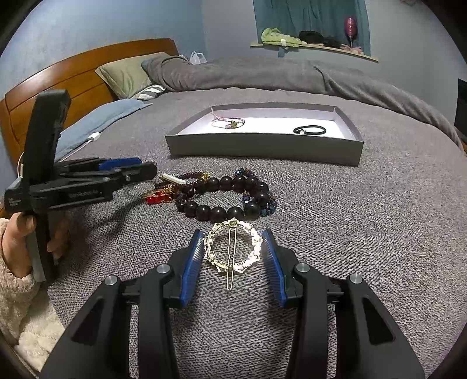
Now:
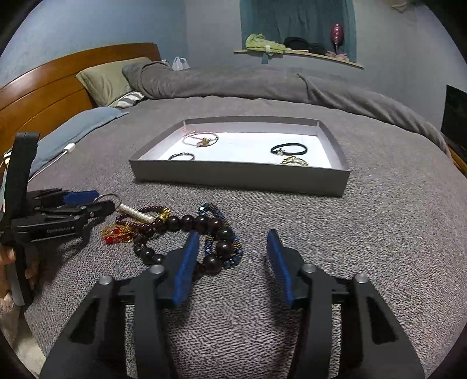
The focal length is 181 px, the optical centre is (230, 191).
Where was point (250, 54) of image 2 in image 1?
[267, 48]
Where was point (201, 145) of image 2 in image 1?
[229, 127]
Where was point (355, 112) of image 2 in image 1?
[370, 102]
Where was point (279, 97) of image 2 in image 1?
[298, 88]
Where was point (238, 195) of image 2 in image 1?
[268, 163]
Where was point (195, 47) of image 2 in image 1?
[212, 42]
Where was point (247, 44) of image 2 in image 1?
[263, 38]
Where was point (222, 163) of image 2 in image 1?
[254, 136]
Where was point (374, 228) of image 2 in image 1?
[387, 192]
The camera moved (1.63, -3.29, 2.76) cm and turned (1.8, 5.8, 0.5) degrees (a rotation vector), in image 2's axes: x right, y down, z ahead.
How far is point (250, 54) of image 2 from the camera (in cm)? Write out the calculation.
Match in image 1: (267, 48)
Lens distortion: too large to triangulate
Depth by eye ≈ 172.3 cm
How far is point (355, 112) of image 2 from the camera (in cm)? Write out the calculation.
Match in image 1: (370, 102)
Lens distortion: too large to triangulate
Depth by eye ≈ 51.6 cm
